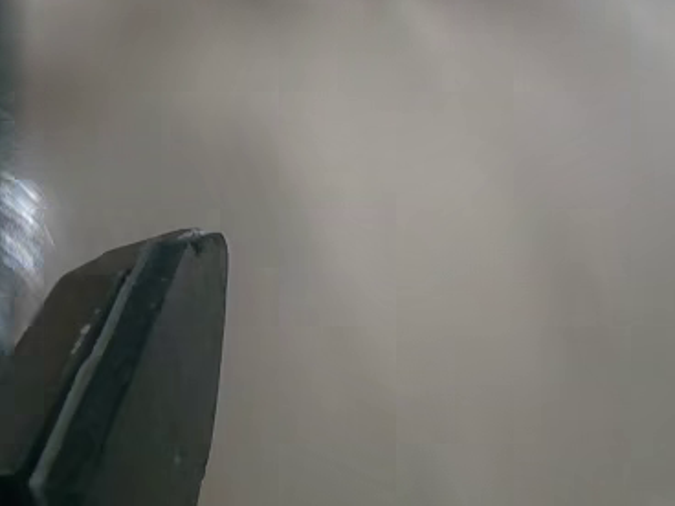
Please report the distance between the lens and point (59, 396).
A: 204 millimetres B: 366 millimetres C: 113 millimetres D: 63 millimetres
D

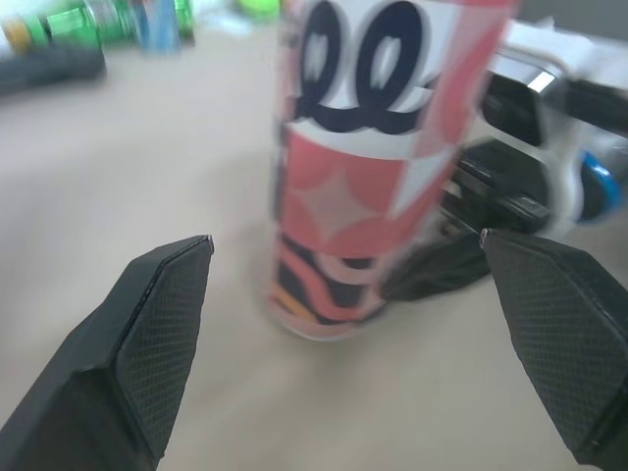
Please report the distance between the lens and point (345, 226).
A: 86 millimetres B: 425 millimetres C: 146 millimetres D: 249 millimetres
C

